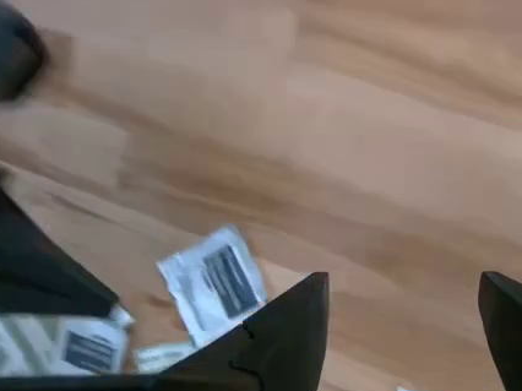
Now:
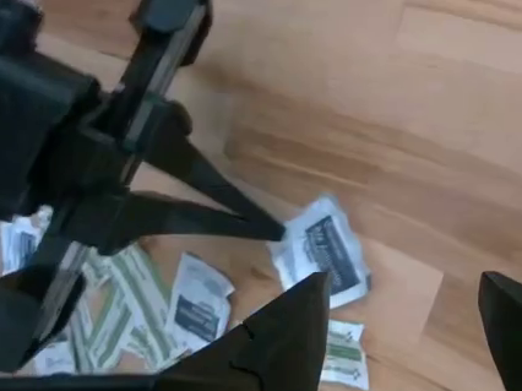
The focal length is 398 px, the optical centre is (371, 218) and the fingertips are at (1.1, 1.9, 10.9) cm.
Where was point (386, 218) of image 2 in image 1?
[288, 247]
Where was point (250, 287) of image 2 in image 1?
[148, 316]
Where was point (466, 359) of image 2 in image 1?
[359, 362]
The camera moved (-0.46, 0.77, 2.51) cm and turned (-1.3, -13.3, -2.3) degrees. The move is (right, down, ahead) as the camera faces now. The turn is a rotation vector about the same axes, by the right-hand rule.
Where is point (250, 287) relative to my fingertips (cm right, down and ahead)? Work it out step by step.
Match in image 1: (148, 316)
Lens distortion: small
With the camera's turn undone = (148, 316) rotated by (1.3, 13.3, 2.3) degrees = (255, 291)
Shift in x = 255 − 250 = 5 px, too small to triangulate
Depth ≈ 22.8 cm
Right of the camera = (x − centre x) × depth / focal length = (250 − 371) × 22.8 / 398 = -6.9 cm
Down from the camera = (y − centre y) × depth / focal length = (287 − 218) × 22.8 / 398 = 4.0 cm
Offset = (right, down, depth) − fingertips = (-6.9, 4.0, 22.8) − (1.1, 1.9, 10.9) = (-8.0, 2.1, 11.9) cm
Between the fingers? no
